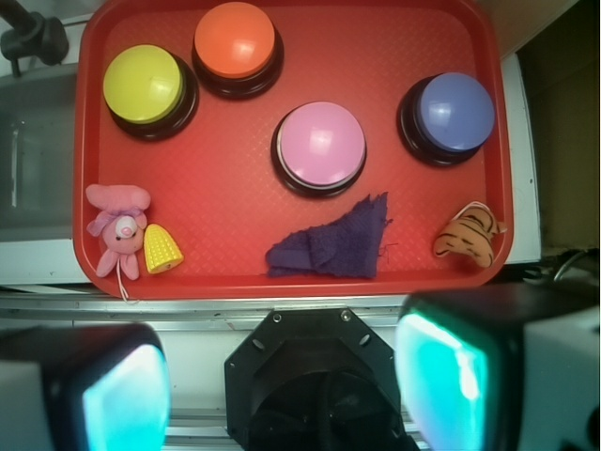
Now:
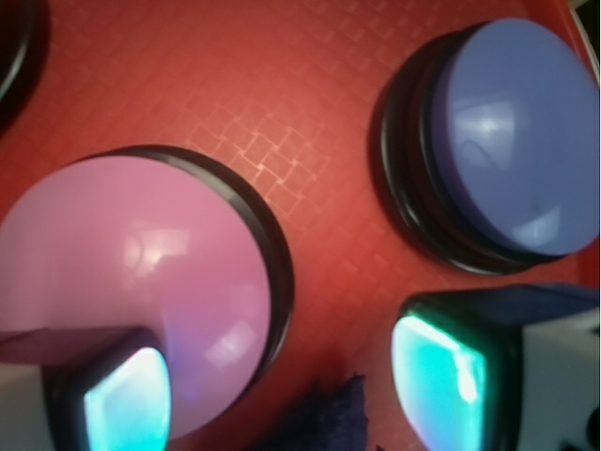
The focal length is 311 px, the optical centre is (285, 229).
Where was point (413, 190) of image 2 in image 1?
[416, 131]
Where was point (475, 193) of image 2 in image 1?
[434, 130]
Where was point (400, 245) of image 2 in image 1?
[411, 155]
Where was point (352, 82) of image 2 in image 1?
[399, 94]
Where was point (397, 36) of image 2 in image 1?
[419, 78]
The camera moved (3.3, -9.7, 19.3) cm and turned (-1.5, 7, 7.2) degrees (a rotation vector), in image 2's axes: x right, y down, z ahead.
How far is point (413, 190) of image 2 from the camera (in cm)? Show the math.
Match in image 1: (416, 131)
Lens distortion: small
With the camera's turn undone = (416, 131) rotated by (1.5, -7, -7.2) degrees = (361, 113)
Shift in y = 113 - 190 = -77 px
Pixels from centre = 113 - 229 = -116 px
Depth = (focal length * move down - pixels from centre * move ahead) / shift = (311 * (-9.7) - (-116) * 19.3) / (-77) = (-3016.7 - (-2238.8)) / (-77) = -777.9 / (-77) = 10.1 cm
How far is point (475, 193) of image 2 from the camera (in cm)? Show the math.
Match in image 1: (434, 130)
Lens distortion: too large to triangulate
Depth by eye ≈ 8.2 cm
